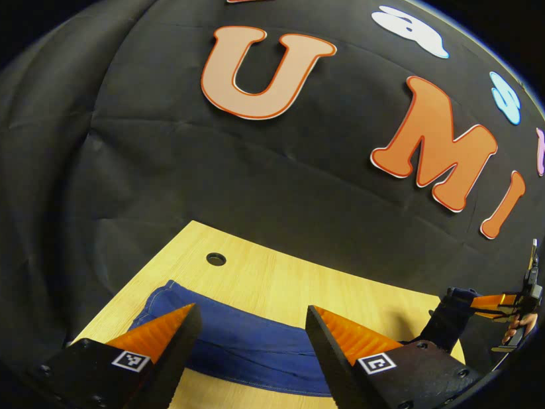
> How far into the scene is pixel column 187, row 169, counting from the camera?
530 mm.
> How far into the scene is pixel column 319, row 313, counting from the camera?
129 mm.
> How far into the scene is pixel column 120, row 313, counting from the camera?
278 mm.
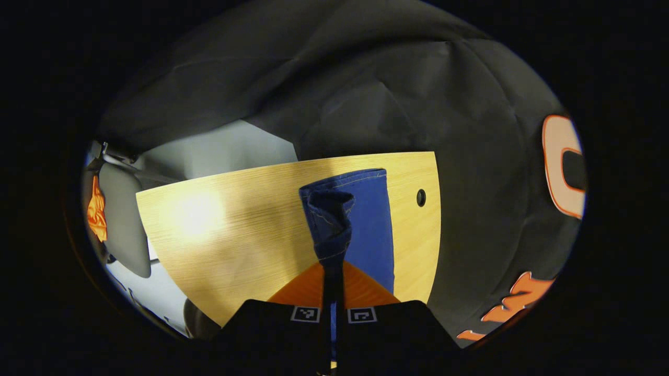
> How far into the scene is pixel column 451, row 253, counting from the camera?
479 mm.
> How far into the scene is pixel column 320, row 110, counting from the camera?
724 mm.
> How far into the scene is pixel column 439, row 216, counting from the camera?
536 mm.
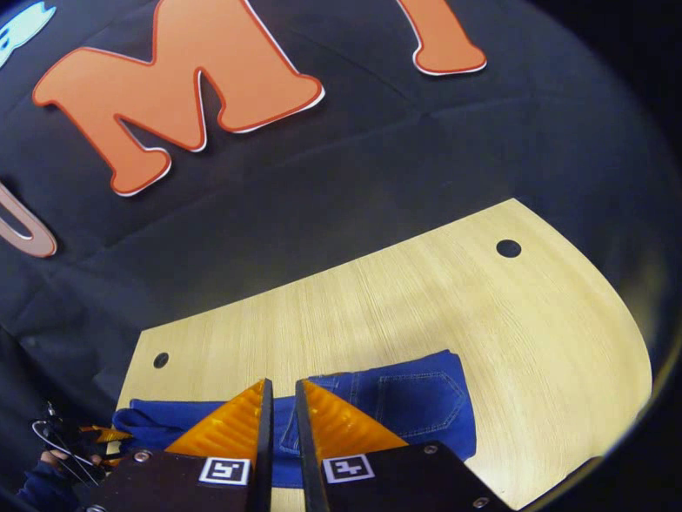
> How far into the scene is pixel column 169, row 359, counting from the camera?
532 mm.
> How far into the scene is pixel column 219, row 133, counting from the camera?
321 mm.
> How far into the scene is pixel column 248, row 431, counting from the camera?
86 mm.
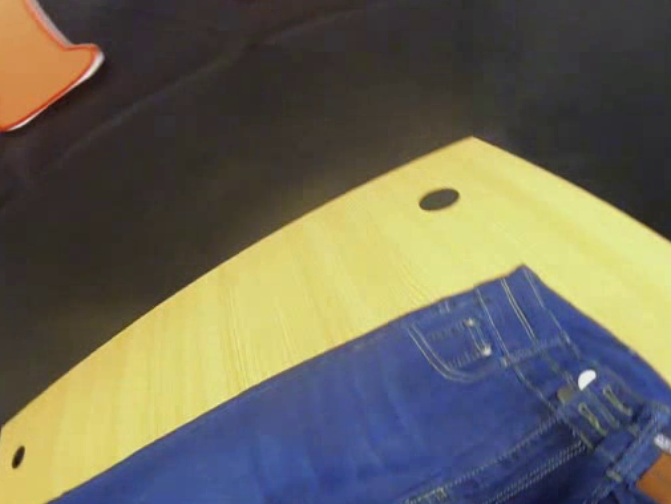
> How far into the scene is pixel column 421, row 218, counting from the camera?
529 mm.
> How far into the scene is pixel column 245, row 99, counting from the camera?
485 mm.
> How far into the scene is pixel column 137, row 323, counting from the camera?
623 mm.
